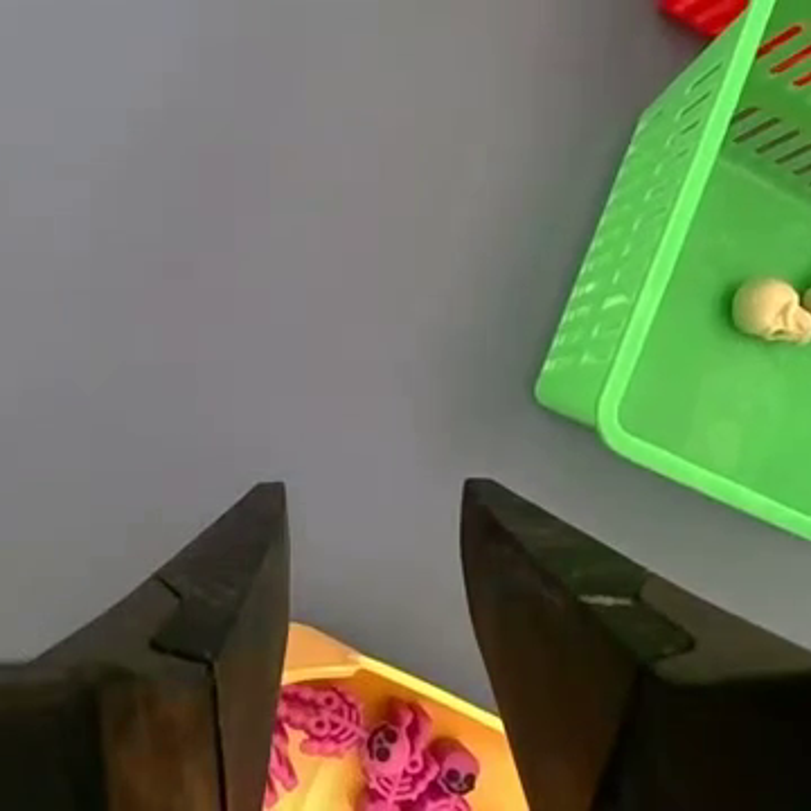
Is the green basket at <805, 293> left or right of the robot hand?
Right for the green basket at <805, 293>.
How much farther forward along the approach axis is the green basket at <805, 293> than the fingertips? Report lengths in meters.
About 0.117 m, forward only.
